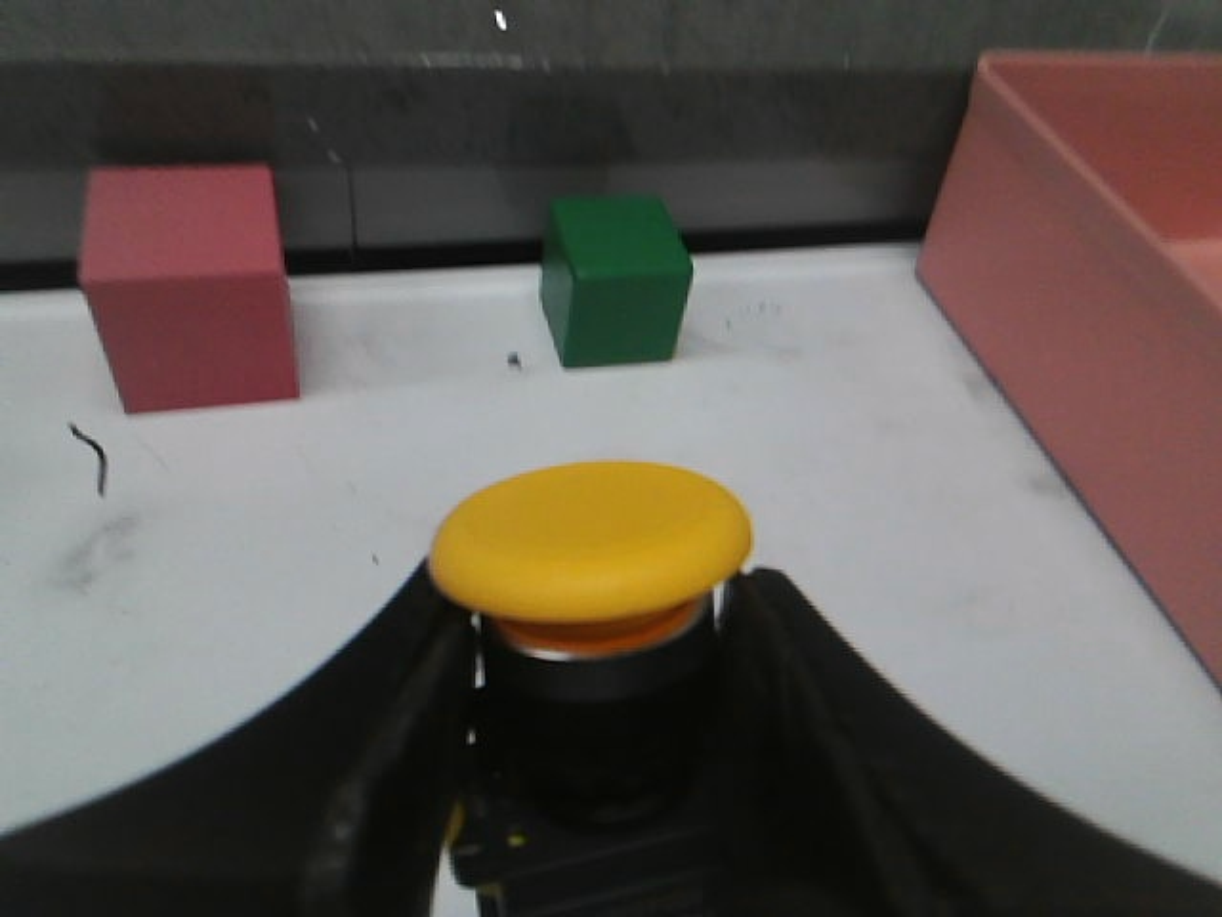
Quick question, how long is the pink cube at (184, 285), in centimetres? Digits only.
8.3
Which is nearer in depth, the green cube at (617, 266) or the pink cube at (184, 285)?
pink cube
